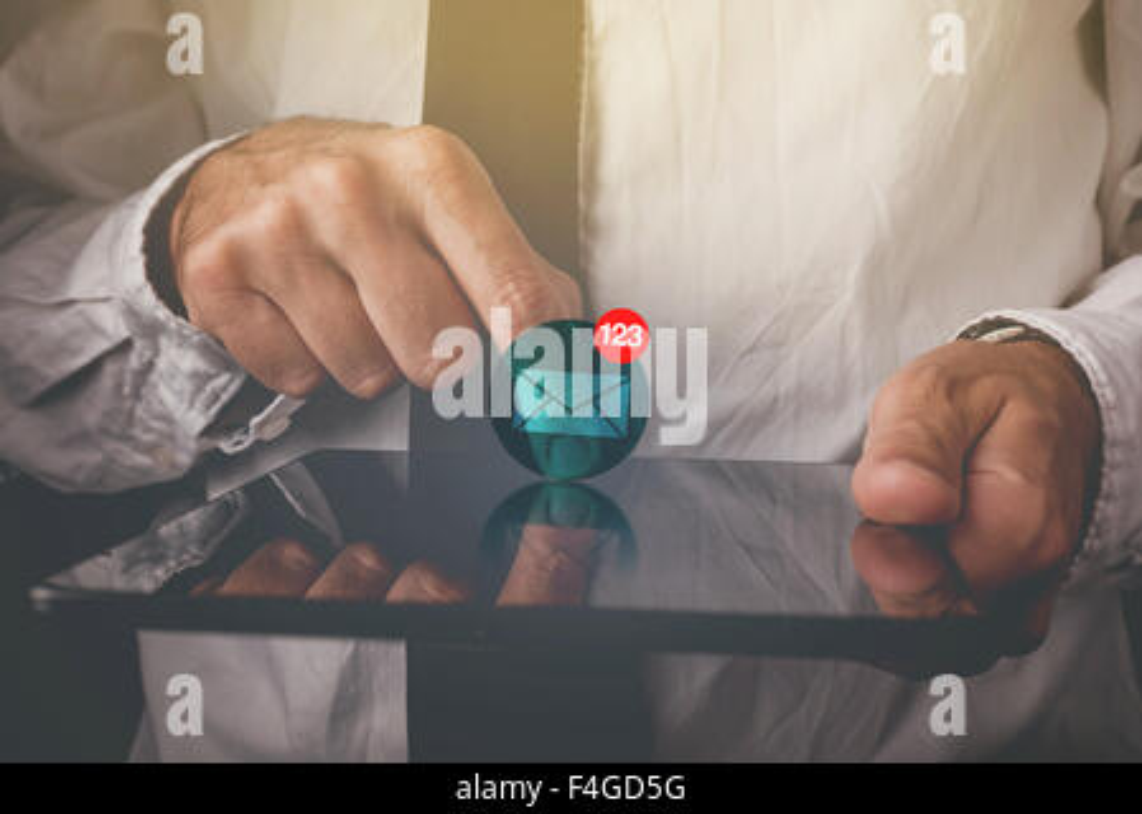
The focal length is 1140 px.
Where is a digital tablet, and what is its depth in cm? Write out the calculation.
Location: (504, 560)
Edges: (39, 530), (1008, 637)
Size in pixels = sqrt((1008 - 39)^2 + (637 - 530)^2) = 975 px
True size: about 24.0 cm
Depth = focal length * true size / size in pixels = 1140 * 24.0 / 975 = 28.1 cm
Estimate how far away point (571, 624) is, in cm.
25.5
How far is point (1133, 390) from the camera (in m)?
0.331
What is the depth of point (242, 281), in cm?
35.6
